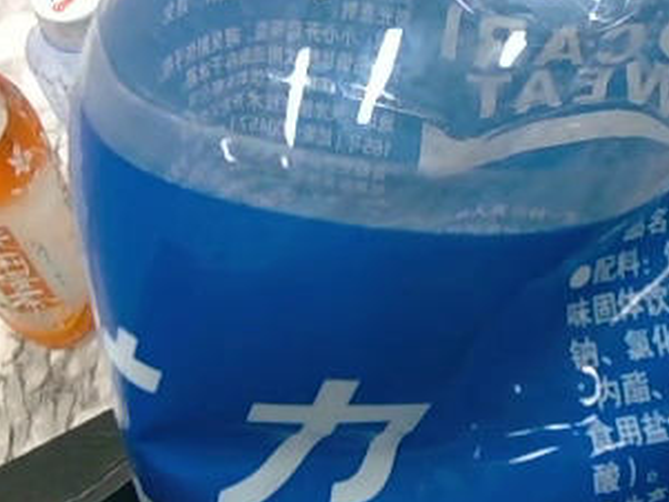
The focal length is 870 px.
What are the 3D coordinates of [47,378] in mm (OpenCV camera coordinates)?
(-151, 68, 487)

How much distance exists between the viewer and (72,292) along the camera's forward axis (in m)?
0.451

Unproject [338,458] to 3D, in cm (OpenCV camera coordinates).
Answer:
(0.0, 1.1, 4.8)

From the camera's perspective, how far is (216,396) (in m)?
0.049

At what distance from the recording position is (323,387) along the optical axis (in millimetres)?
48

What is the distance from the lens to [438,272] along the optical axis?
0.155ft

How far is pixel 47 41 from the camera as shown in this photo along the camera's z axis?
0.385 meters

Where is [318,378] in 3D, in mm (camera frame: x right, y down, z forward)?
(-1, 7, 48)

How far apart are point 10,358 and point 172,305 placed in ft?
1.566

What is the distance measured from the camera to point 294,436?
4.9 cm

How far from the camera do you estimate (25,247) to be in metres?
0.397

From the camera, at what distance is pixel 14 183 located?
36.2cm

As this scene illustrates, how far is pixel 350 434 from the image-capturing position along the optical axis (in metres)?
0.048
